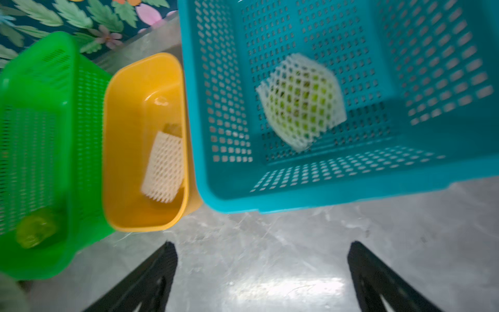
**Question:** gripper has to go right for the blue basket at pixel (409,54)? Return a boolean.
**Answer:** true

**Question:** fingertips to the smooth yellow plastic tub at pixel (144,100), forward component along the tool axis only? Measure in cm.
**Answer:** 28.7 cm

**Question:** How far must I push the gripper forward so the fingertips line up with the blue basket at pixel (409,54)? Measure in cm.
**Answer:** 15.5 cm

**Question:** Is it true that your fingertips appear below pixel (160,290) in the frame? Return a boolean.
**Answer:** false

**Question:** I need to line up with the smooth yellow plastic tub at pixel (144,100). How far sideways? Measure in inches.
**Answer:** left 8.9 in

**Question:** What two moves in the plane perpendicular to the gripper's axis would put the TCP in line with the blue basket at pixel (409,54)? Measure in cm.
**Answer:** right 16.6 cm, up 9.1 cm

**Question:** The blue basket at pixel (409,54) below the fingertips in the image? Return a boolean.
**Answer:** false

